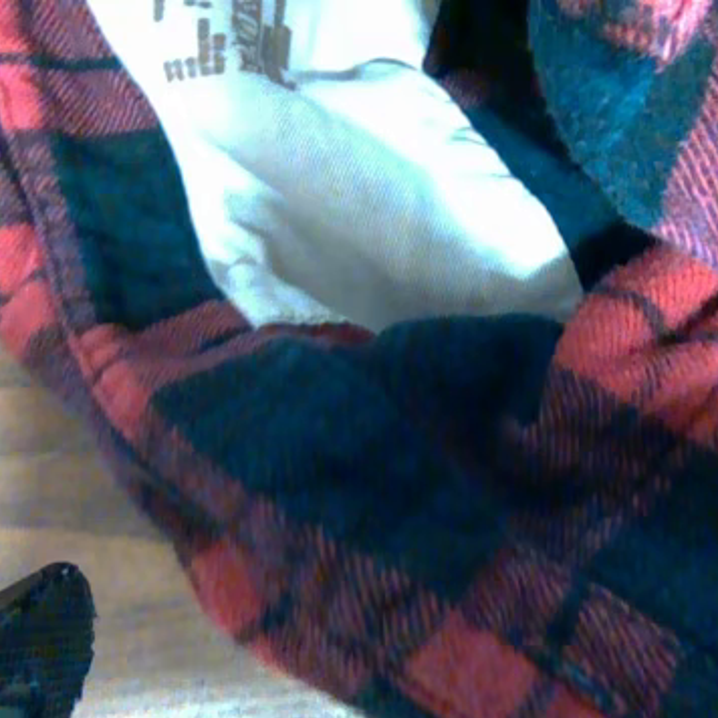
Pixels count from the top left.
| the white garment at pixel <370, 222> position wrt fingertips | 0.1 inches to the left, 1.8 inches up, 1.4 inches forward |
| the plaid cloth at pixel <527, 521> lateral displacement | 0.7 inches to the right |
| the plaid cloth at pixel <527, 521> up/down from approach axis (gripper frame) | 0.7 inches up |
